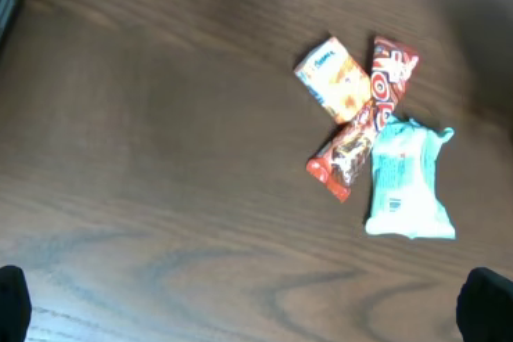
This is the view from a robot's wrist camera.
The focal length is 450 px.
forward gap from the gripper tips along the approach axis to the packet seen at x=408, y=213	283 mm
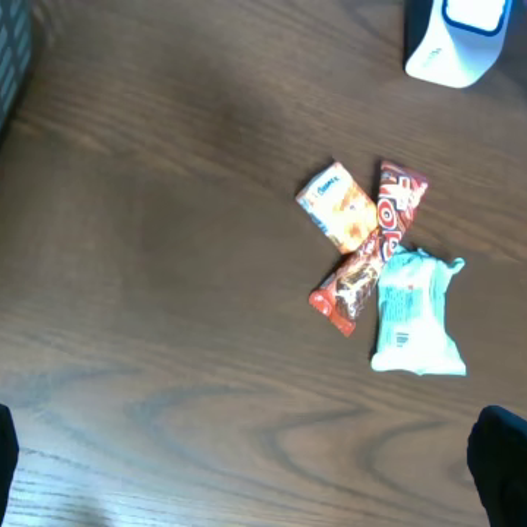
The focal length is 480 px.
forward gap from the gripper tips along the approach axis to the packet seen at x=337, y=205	366 mm
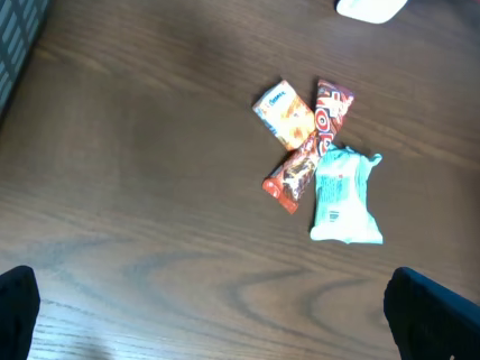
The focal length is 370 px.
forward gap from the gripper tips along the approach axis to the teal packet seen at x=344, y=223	304 mm
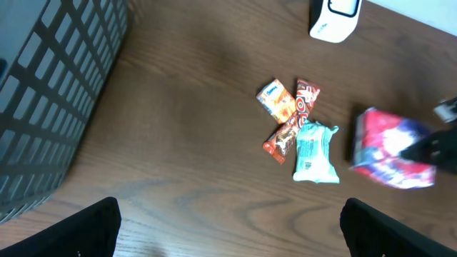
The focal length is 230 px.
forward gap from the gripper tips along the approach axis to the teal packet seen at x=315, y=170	283 mm
